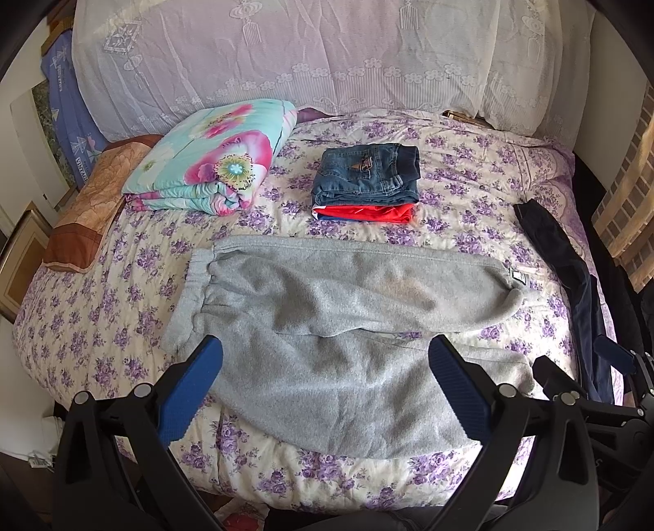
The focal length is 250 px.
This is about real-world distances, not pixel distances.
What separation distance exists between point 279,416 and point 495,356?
356 millimetres

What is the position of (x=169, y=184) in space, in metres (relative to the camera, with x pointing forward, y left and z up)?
(0.502, 0.378, 0.202)

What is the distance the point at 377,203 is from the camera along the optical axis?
505mm

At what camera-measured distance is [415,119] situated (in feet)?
1.979

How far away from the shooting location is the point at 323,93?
651mm

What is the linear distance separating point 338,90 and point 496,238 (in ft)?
2.018

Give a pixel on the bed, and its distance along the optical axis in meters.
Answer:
(470, 192), 0.564 meters

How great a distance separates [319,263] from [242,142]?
13.89 inches

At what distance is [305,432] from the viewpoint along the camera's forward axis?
296 millimetres

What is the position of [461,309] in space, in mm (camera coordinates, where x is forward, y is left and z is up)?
(399, -243, -73)

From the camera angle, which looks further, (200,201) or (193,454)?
(200,201)

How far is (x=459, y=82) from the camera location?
48.0cm

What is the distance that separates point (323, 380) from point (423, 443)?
17.7 cm

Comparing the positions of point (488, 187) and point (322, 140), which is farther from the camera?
point (322, 140)

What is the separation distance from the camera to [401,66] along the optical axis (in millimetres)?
504

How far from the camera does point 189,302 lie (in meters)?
0.372

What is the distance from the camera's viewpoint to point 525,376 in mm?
296

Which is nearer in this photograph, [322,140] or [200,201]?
[200,201]
